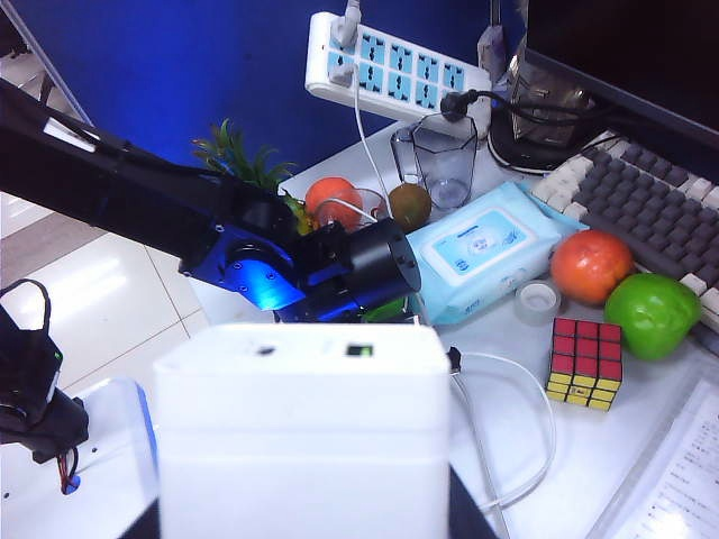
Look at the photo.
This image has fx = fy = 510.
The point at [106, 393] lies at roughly 57.3 centimeters from the camera.
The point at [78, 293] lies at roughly 176.1 centimeters from the camera.
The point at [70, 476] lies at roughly 51.0 centimeters from the camera.
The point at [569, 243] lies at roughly 52.3 centimeters from the camera.
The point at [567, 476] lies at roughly 44.3 centimeters from the camera.
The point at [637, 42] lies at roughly 43.1 centimeters from the camera.
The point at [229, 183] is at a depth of 33.1 centimeters.
